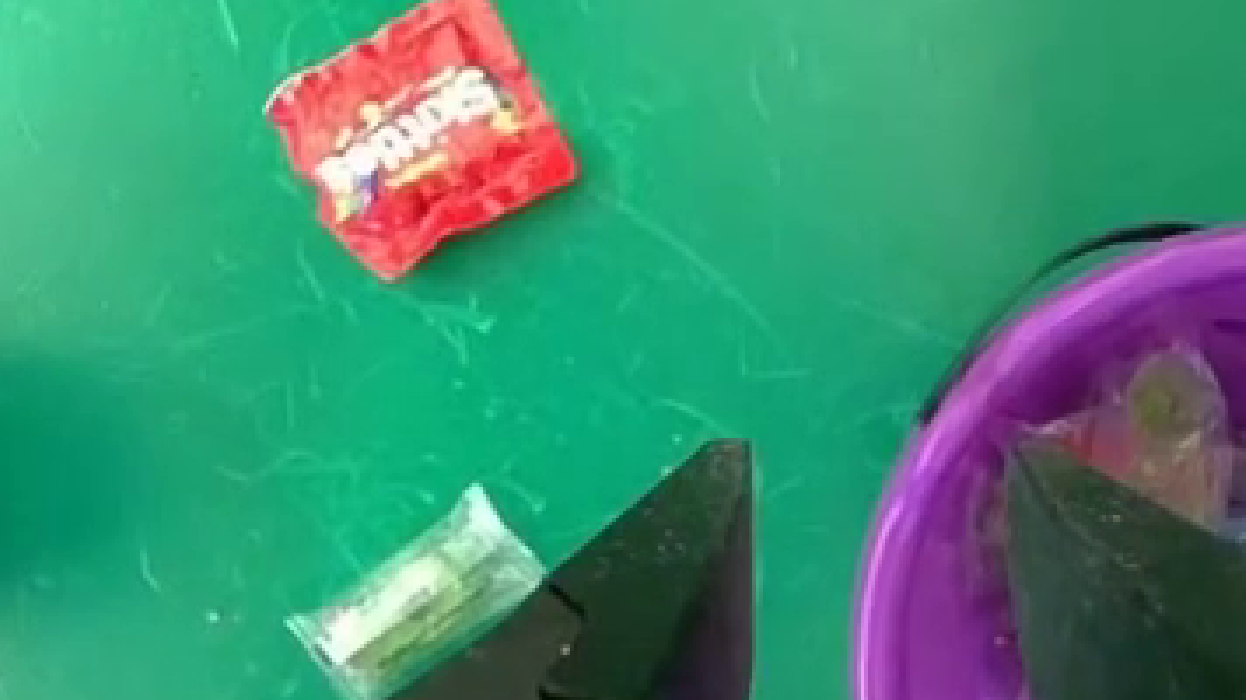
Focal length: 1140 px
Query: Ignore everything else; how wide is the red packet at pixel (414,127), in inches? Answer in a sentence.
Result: Width-wise, the red packet at pixel (414,127) comes in at 2.9 inches.
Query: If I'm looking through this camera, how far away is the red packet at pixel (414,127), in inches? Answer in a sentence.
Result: In this image, the depth of the red packet at pixel (414,127) is roughly 13.8 inches.
